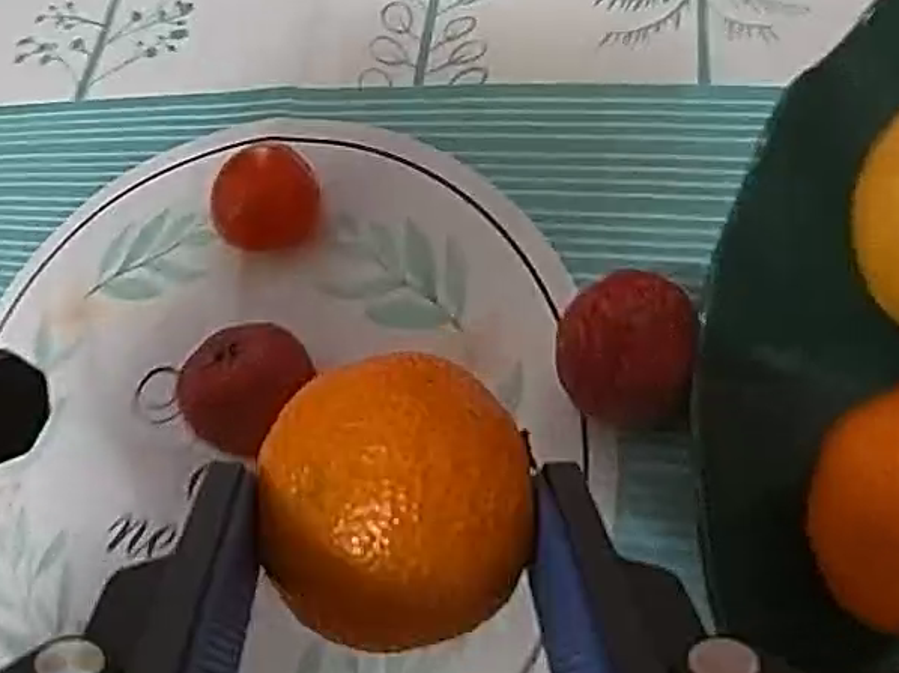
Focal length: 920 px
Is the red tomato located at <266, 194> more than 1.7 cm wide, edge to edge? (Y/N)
Y.

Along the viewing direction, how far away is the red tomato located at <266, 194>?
Its depth is about 9.5 in.

